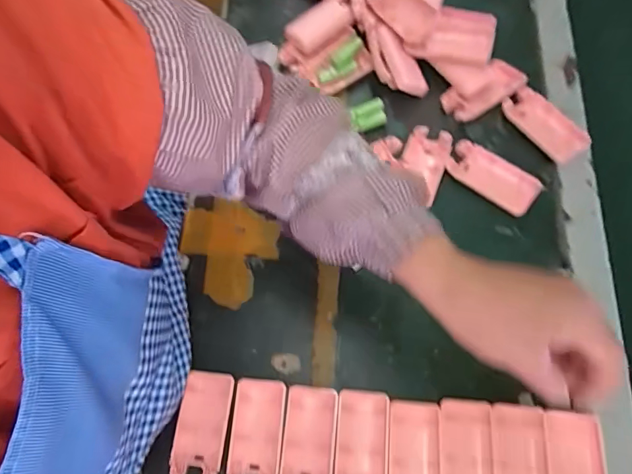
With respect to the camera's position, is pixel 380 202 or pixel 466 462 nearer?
pixel 380 202

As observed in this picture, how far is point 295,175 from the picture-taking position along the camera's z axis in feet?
1.01

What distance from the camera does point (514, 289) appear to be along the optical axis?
0.27 metres

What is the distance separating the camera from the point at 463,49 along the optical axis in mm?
533

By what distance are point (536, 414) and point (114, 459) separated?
0.34 m

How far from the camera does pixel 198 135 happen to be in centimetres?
26.4

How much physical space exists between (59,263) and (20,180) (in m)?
0.04

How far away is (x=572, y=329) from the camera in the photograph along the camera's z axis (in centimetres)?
25.5

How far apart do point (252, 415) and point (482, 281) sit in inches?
9.54

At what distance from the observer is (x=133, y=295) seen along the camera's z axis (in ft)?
0.85

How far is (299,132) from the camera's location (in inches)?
12.06

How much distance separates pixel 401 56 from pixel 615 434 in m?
0.44

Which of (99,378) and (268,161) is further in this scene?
(268,161)

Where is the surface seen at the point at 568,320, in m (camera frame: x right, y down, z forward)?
(0.144, 0.049, 0.256)

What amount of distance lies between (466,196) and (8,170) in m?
0.43

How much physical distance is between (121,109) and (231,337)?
0.42 meters

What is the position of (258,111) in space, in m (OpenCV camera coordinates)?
(-0.039, -0.083, 0.298)

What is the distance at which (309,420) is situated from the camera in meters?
0.39

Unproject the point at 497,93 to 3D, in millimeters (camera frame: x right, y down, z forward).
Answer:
(208, -164, 532)

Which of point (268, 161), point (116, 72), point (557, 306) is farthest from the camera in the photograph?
point (268, 161)

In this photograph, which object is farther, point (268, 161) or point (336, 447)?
point (336, 447)

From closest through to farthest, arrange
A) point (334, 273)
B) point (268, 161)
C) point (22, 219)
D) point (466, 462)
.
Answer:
1. point (22, 219)
2. point (268, 161)
3. point (466, 462)
4. point (334, 273)

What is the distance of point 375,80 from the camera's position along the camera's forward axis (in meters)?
0.55
